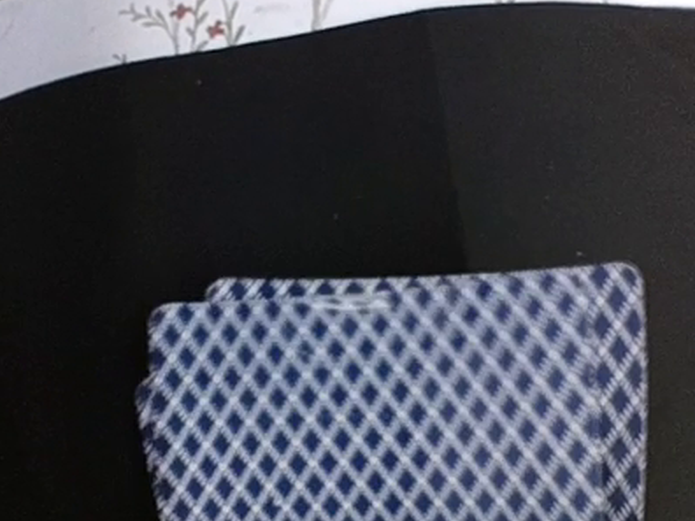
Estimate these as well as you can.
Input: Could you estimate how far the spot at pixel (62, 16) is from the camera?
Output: 0.118 meters
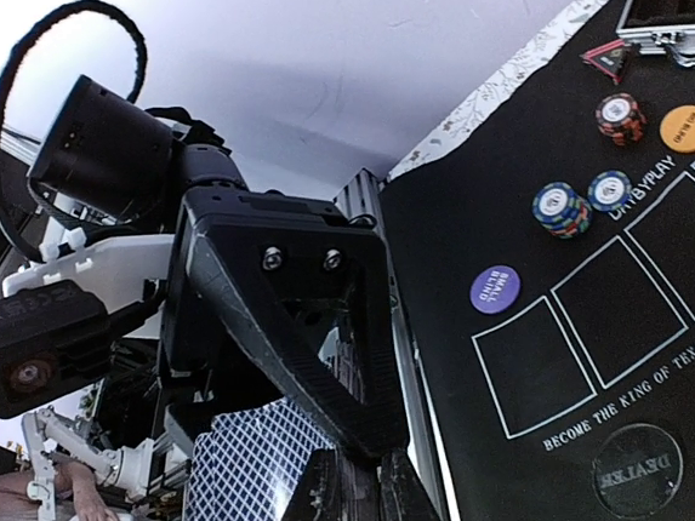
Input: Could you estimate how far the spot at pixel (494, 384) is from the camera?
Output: 0.295 meters
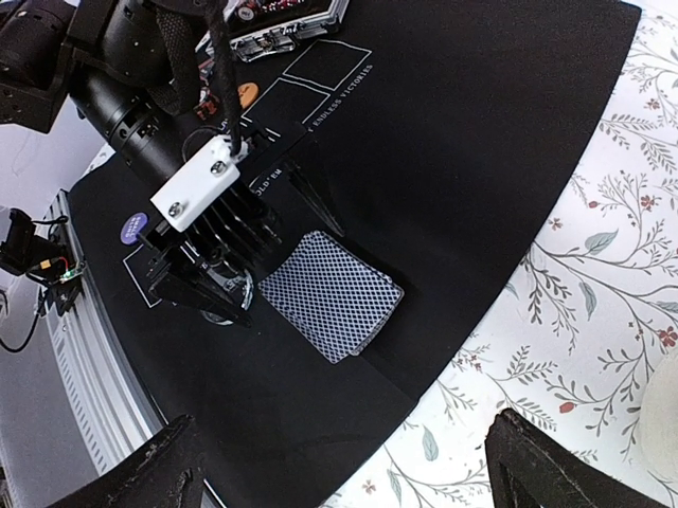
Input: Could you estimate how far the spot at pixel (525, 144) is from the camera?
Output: 0.268 meters
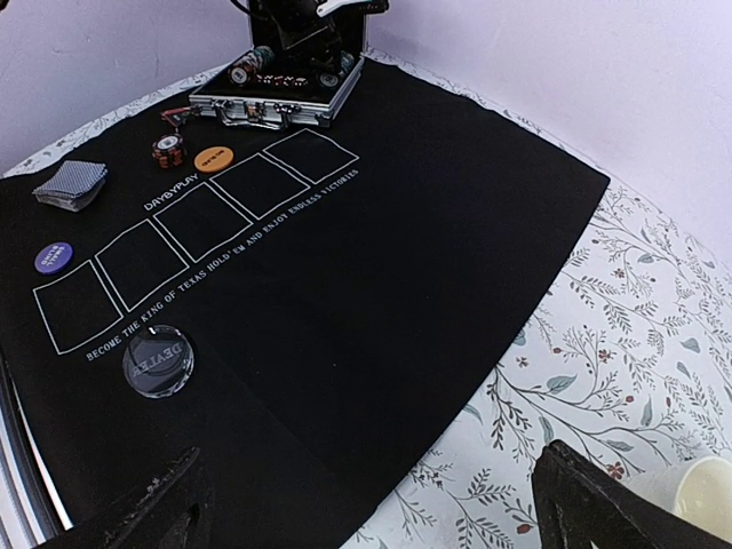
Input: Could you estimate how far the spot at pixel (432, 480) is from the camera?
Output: 0.239 meters
